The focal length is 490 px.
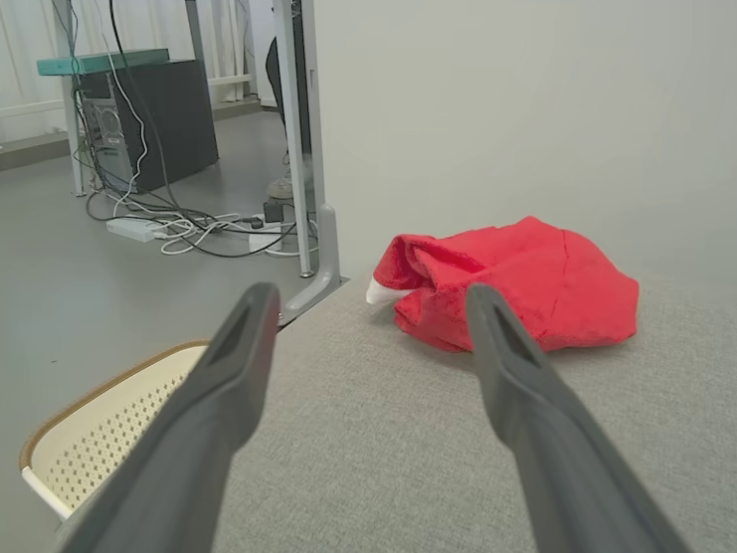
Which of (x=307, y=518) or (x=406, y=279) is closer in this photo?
(x=307, y=518)

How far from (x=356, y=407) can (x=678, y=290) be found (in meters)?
0.31

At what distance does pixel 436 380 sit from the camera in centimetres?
33.0

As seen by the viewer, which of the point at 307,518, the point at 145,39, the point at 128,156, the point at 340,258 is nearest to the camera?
the point at 307,518

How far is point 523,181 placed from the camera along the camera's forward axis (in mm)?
797

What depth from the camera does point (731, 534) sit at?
0.21 meters

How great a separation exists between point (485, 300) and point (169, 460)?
62mm

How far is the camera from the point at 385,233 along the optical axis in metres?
1.00

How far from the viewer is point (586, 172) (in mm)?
736

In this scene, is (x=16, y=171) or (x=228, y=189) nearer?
(x=228, y=189)

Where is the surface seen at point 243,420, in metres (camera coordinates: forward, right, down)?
(0.081, -0.020, 0.024)

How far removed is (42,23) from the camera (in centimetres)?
258.5

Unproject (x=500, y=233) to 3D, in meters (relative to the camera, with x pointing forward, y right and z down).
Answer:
(0.371, 0.103, -0.033)

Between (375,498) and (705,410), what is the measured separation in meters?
0.20

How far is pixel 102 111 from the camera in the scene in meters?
1.89

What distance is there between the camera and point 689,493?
23.5 centimetres

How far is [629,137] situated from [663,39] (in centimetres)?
13.4

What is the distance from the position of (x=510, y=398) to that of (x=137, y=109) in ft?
7.10

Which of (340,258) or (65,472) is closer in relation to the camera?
(65,472)

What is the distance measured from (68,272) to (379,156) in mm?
1136

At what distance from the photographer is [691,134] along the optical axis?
0.64 meters

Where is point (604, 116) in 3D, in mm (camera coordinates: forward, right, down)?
(689, 345, -234)

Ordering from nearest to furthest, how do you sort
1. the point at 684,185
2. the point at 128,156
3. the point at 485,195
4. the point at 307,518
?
the point at 307,518, the point at 684,185, the point at 485,195, the point at 128,156
